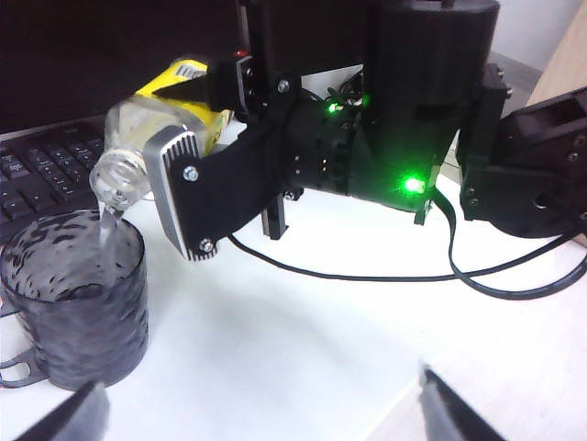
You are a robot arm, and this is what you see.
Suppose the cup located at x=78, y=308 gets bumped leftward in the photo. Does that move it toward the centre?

no

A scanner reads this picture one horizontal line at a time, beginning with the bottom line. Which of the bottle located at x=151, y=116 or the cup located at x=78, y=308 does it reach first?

the cup

